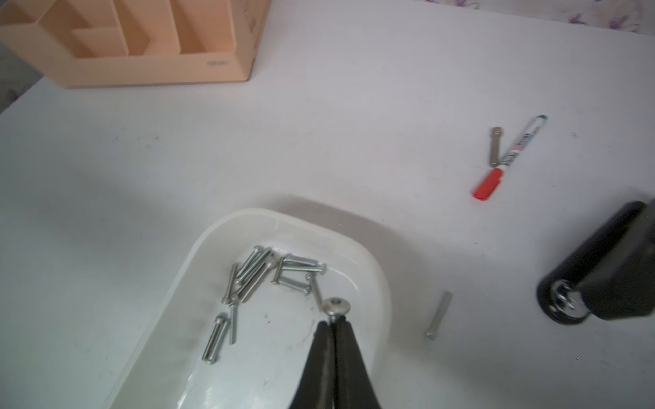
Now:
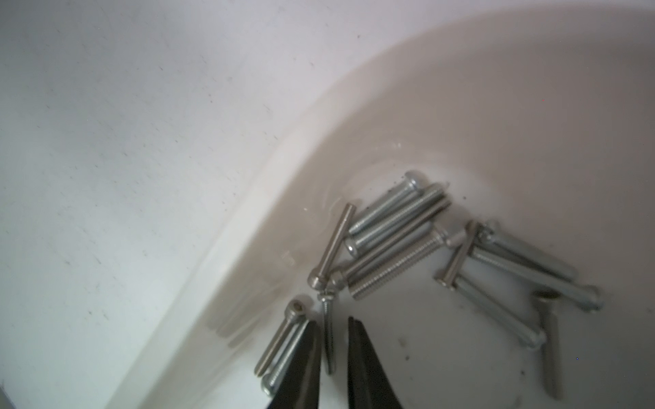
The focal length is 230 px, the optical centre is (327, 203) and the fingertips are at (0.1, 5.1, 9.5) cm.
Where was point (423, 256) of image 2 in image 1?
[265, 275]
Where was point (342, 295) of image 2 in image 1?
[238, 304]
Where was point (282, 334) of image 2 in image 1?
[214, 333]
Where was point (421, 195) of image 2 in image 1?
[262, 253]
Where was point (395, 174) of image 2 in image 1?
[251, 248]
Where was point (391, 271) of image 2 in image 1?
[254, 285]
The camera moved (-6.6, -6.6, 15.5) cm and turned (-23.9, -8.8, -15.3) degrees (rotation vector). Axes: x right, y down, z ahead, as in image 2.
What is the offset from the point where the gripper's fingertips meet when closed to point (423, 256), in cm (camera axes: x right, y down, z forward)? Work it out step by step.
Match in image 1: (265, 275)
Lens distortion: small
Corrected for the turn = (265, 275) rotated by (23.9, 8.8, 15.3) degrees = (300, 164)
Disparity in x = 300 − 423 = -123 px
Pixels from centre = 300 − 327 = -27 px
Depth = (focal length × move right − pixels from centre × move ahead) ÷ disparity = (230 × (-6.6) − (-27) × 15.5) ÷ (-123) = (-1518 − (-418.5)) ÷ (-123) = -1099.5 ÷ (-123) = 8.9 cm
Right of the camera ≈ 3.7 cm
Down from the camera ≈ 1.9 cm
From the fingertips = (right, down, depth) − fingertips = (3.7, 1.9, 8.9) − (0.1, 5.1, 9.5) = (3.6, -3.2, -0.6) cm
Would closing now pinch that exact spot? no
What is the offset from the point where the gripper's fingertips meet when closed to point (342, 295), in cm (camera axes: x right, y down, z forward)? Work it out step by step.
Match in image 1: (238, 304)
Lens distortion: small
Corrected for the turn = (238, 304) rotated by (23.9, 8.8, 15.3) degrees = (273, 182)
Disparity in y = 182 − 295 = -113 px
Pixels from centre = 182 − 203 = -21 px
Depth = (focal length × move down − pixels from centre × move ahead) ÷ disparity = (230 × (-6.6) − (-21) × 15.5) ÷ (-113) = (-1518 − (-325.5)) ÷ (-113) = -1192.5 ÷ (-113) = 10.6 cm
Right of the camera ≈ 0.7 cm
Down from the camera ≈ 3.9 cm
From the fingertips = (right, down, depth) − fingertips = (0.7, 3.9, 10.6) − (0.1, 5.1, 9.5) = (0.6, -1.2, 1.1) cm
Would closing now pinch that exact spot? maybe
